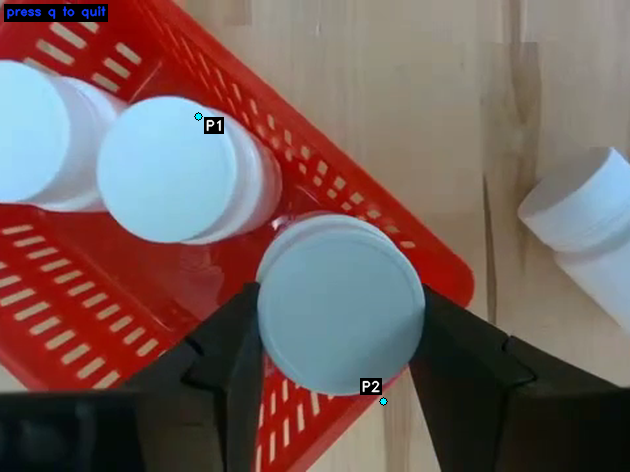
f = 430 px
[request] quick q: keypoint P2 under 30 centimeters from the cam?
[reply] Yes.
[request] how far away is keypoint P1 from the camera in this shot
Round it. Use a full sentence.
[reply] In this image, the depth of keypoint P1 is roughly 10 centimeters.
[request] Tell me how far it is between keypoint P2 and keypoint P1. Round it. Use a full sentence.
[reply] The estimated distance from keypoint P1 to keypoint P2 is 14 centimeters.
